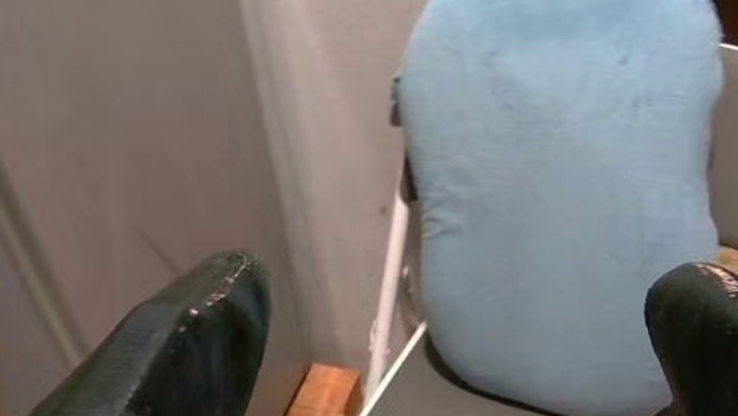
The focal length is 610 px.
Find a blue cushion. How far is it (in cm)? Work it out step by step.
Location: (563, 162)
Endpoints: (412, 174), (707, 183)
Apparent size = sqrt((707 - 412)**2 + (183 - 174)**2) = 295 px
Physical size ~ 26.9 cm
Distance = focal length * physical size / apparent size = 610 * 26.9 / 295 = 55.6 cm
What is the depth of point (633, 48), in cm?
51.4
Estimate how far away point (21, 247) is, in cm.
48.3
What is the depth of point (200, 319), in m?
0.076
